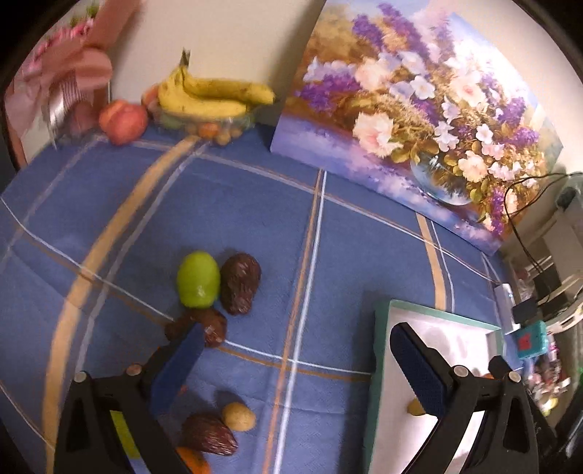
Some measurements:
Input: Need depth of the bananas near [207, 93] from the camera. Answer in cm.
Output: Roughly 27.7 centimeters from the viewpoint.
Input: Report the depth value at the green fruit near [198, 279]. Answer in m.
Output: I'd say 0.173 meters.
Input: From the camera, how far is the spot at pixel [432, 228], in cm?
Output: Maybe 37.7 centimeters.
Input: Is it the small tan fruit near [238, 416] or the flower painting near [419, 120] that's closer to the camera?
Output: The small tan fruit is closest.
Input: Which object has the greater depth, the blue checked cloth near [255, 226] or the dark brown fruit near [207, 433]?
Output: The blue checked cloth is more distant.
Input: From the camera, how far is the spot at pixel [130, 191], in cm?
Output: About 22.6 centimeters.
